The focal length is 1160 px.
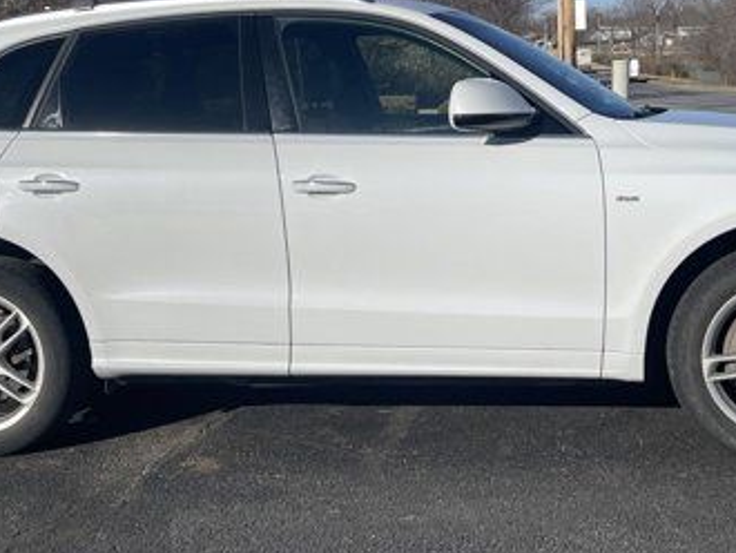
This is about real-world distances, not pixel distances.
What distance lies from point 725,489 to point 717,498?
95 millimetres

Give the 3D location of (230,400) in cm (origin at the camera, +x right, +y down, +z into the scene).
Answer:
(-64, 57, 550)

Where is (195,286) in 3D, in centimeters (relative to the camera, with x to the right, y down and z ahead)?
(-67, 4, 456)

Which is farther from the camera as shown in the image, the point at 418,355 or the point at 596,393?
the point at 596,393

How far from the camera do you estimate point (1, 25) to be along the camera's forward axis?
16.1 ft

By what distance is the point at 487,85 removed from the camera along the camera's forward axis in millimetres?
4222

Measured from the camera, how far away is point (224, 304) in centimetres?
455

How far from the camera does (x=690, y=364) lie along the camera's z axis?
429cm

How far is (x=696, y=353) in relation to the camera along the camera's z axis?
428cm

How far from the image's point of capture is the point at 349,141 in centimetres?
444

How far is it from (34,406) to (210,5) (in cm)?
176

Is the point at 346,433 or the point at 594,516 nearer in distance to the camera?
the point at 594,516

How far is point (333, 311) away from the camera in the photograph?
176 inches

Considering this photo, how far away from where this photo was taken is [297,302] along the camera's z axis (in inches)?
177

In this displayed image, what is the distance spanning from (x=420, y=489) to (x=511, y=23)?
24091mm

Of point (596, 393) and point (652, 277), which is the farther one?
point (596, 393)

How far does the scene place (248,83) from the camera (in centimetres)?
460

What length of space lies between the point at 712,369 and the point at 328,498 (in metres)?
1.49

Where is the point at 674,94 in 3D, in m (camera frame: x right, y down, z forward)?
(15.20, -9.00, 56.67)

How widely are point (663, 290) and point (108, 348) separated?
2185 mm

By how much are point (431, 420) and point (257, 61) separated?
5.63 ft
